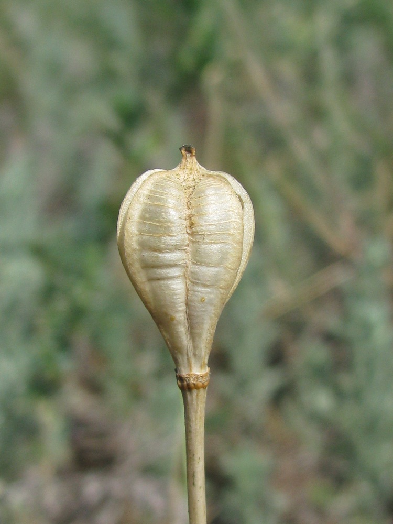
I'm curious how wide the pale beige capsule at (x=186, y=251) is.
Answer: 1.6 centimeters or so.
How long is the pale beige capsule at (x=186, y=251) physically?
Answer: It's 2.8 centimeters long.
